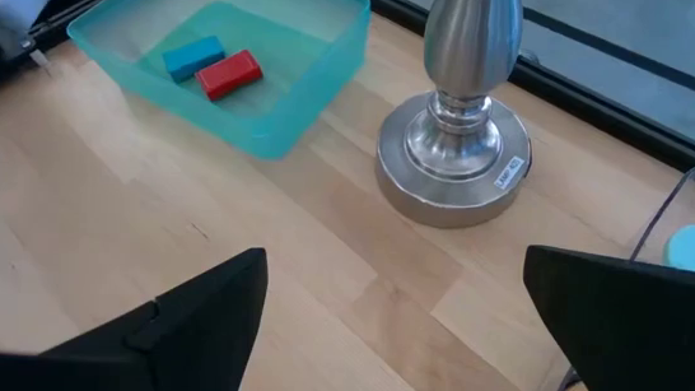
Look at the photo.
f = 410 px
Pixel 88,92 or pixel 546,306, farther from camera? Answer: pixel 88,92
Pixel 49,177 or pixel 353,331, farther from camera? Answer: pixel 49,177
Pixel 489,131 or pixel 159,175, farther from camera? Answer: pixel 159,175
